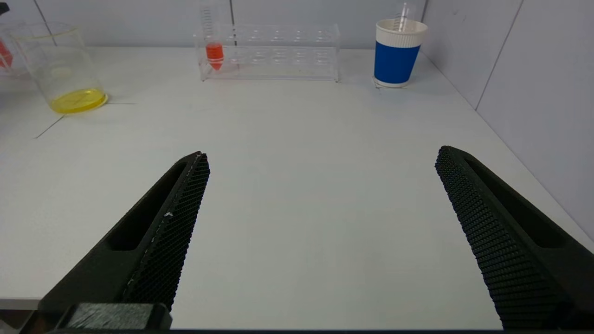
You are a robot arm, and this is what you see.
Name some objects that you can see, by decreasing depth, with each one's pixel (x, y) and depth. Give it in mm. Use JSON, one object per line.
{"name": "clear test tube rack", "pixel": [308, 52], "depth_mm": 592}
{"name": "clear plastic tube", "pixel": [212, 55], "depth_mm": 505}
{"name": "blue paper cup", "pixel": [397, 52], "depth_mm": 457}
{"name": "clear plastic cup", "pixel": [55, 55], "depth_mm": 383}

